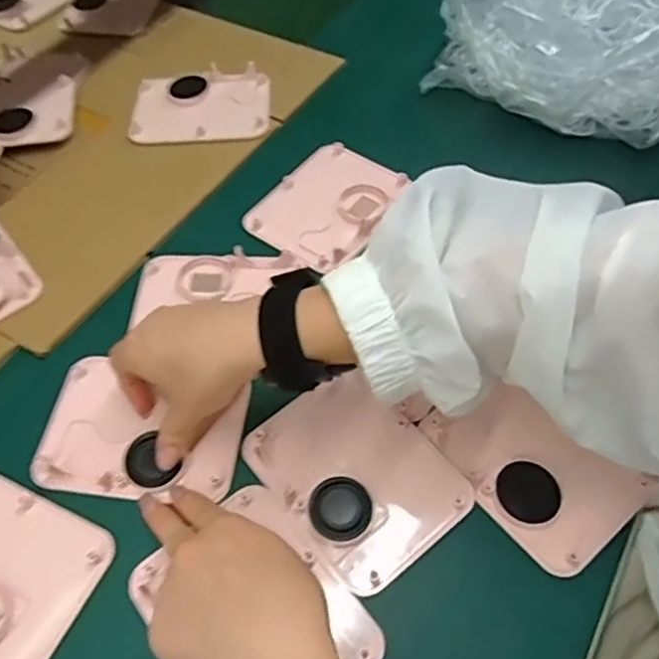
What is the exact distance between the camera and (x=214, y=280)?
19.87 inches

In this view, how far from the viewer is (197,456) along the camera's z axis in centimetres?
41.6

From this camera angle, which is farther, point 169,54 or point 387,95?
point 387,95

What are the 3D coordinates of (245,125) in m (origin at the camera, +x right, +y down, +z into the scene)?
(-0.077, -0.186, 0.594)

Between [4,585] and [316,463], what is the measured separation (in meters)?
0.194

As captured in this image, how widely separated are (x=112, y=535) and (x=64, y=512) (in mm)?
36

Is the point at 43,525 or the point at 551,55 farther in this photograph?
the point at 551,55

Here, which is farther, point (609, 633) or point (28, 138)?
point (28, 138)

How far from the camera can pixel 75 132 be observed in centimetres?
59.3

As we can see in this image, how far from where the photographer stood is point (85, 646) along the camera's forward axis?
359 mm

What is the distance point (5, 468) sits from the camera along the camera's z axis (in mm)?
415

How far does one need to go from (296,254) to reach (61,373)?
19.5 centimetres

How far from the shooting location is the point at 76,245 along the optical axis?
521mm

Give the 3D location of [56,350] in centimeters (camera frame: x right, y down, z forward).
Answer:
(-19.6, 1.5, 46.6)

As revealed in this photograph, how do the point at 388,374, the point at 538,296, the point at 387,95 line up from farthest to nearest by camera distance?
the point at 387,95
the point at 388,374
the point at 538,296

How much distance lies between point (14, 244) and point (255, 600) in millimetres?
367

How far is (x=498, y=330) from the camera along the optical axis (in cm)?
30.3

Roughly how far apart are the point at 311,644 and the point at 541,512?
0.181m

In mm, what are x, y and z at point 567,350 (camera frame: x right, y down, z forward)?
(109, 10, 302)

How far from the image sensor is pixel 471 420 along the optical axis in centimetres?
43.3

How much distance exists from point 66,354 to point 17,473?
0.294 ft

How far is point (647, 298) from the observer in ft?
0.897

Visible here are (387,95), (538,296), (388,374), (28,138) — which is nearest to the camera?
(538,296)
